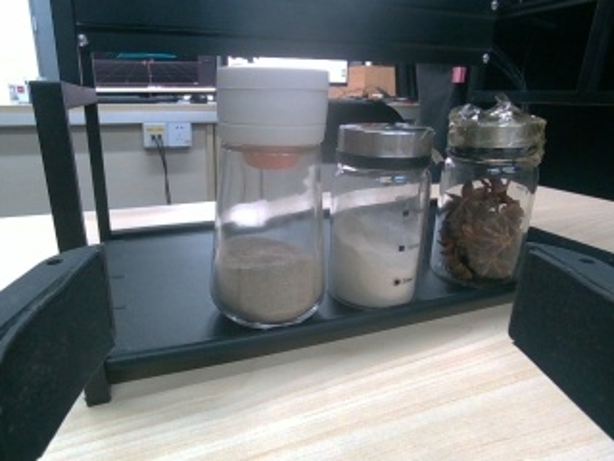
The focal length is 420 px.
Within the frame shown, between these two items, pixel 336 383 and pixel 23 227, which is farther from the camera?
pixel 23 227

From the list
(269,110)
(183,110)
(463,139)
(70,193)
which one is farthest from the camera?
(183,110)

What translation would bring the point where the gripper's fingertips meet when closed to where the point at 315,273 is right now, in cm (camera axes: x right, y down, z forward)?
(0.5, 2.0, 15.5)

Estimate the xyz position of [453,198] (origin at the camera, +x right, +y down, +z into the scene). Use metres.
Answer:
(0.116, -0.025, 0.343)

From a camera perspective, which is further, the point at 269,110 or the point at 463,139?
the point at 463,139

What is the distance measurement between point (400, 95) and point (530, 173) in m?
2.149

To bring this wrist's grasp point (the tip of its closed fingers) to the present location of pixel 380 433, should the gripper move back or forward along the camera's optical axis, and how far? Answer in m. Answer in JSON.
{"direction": "forward", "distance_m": 0.092}

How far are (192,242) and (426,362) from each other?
25.0 cm

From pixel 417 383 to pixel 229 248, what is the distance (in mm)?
134

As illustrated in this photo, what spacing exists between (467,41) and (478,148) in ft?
0.756

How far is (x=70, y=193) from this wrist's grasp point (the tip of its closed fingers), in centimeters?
11.9

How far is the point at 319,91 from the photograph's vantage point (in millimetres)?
225

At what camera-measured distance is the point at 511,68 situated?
1.692 meters

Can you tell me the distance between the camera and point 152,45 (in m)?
0.349

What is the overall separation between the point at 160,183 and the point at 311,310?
60.31 inches

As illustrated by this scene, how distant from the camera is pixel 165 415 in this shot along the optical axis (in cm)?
20.6

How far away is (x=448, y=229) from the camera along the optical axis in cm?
35.2

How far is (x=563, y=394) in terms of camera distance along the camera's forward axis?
0.239m

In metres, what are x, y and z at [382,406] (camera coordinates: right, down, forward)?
(0.040, 0.093, 0.225)

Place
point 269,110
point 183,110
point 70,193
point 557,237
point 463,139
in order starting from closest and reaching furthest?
point 70,193 → point 269,110 → point 463,139 → point 557,237 → point 183,110

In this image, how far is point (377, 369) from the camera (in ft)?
0.836

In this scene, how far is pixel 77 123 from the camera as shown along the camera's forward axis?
57.74 inches

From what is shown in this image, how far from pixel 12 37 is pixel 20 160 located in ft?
7.480

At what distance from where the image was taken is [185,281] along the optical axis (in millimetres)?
326

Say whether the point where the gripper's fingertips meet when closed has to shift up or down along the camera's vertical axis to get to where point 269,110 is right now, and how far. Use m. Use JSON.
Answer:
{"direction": "up", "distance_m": 0.068}

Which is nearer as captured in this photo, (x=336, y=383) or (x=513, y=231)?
(x=336, y=383)

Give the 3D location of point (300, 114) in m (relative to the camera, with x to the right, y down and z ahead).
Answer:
(-0.004, -0.060, 0.217)
